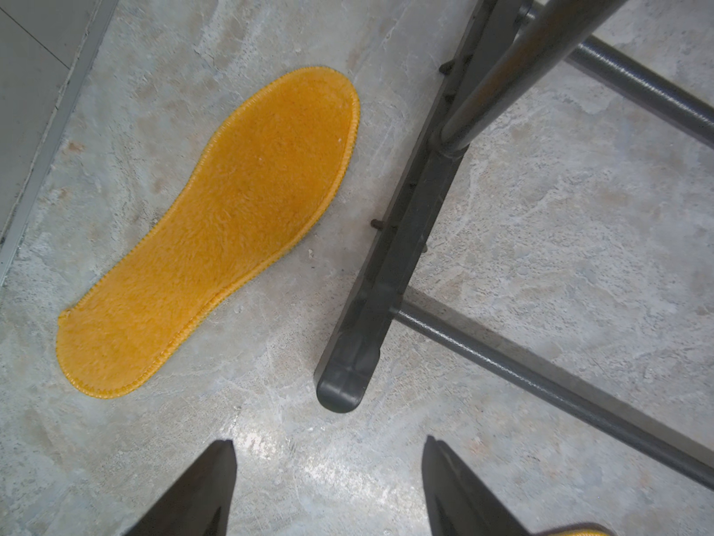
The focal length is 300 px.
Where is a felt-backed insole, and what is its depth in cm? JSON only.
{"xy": [259, 190], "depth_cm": 18.4}
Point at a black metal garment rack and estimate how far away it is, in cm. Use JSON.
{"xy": [500, 62], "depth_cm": 11.4}
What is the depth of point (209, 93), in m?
0.186
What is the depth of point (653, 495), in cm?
19.8
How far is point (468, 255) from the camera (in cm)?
19.3
